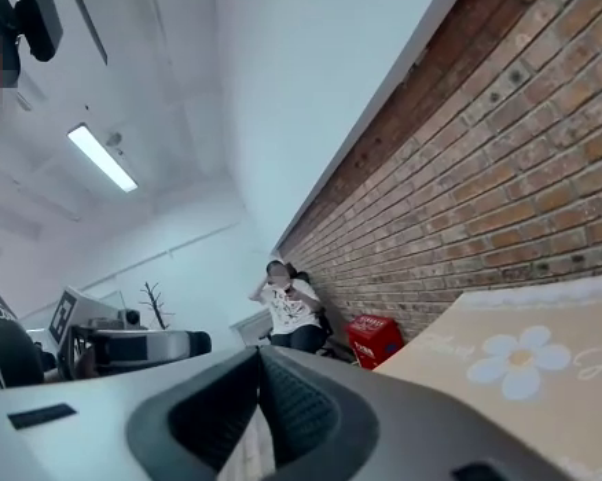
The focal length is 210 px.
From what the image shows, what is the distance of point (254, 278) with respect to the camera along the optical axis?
3100 millimetres

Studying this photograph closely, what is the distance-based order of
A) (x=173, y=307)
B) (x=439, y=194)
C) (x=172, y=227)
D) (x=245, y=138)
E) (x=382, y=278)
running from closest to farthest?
(x=439, y=194), (x=382, y=278), (x=245, y=138), (x=173, y=307), (x=172, y=227)

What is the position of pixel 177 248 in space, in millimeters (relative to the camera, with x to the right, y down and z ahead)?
(-1939, 116, 2905)

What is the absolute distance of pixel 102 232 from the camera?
2.567 meters

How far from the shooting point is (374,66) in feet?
1.793

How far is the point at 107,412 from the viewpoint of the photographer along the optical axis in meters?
0.029

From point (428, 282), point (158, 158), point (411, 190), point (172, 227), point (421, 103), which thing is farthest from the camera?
point (172, 227)

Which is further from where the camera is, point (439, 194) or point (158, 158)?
point (158, 158)

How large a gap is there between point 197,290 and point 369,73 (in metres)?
3.150

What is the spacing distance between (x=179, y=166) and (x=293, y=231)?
2.166 meters

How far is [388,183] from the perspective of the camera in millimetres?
906

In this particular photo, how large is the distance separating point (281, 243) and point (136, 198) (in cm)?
270.2

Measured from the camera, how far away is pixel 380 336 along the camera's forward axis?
1.148 m

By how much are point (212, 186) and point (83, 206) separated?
7.780 feet

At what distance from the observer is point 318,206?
1.558 meters

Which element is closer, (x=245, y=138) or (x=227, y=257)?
(x=245, y=138)

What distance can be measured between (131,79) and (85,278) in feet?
10.495

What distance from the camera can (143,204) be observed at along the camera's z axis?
2.911m

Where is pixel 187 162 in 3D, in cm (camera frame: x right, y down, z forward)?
(-172.6, -124.3, 280.5)

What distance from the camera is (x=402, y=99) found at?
659mm

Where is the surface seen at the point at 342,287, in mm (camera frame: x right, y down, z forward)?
(350, 386, 1698)

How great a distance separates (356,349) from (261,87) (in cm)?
191.5
